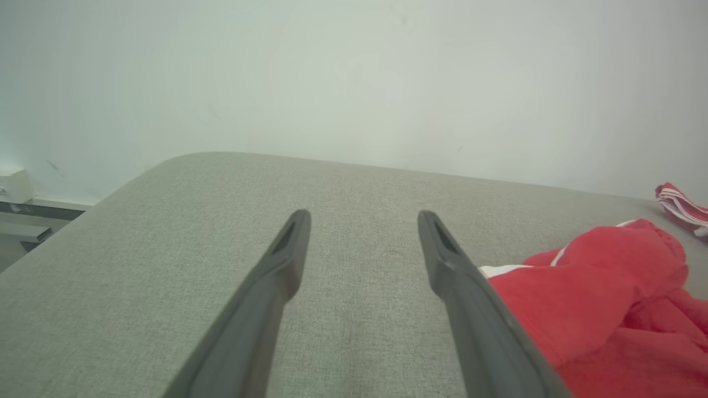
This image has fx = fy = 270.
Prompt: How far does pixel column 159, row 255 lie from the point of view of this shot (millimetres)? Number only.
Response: 249

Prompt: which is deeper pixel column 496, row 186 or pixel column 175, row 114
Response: pixel column 175, row 114

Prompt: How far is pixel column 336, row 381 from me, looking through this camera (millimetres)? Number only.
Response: 177

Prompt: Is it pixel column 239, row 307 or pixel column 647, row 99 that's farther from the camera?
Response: pixel column 647, row 99

